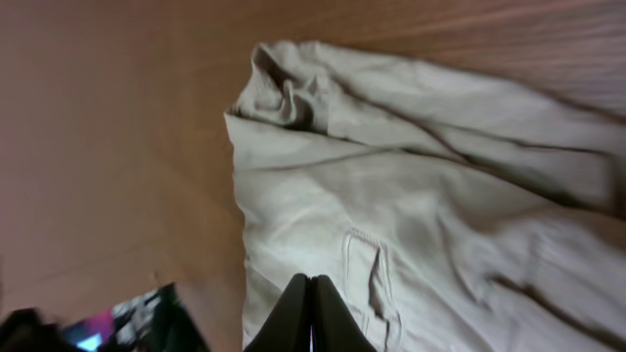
the point at [487, 22] z-depth ... 6.0 inches.
the point at [444, 336] z distance from camera ... 7.8 inches.
the point at [46, 232] distance from viewpoint ... 28.5 inches.
deeper of the point at [576, 315] and the point at [131, 69] ... The point at [131, 69].
extra camera distance the point at [505, 206] compared to the point at [607, 235] ... 1.3 inches.
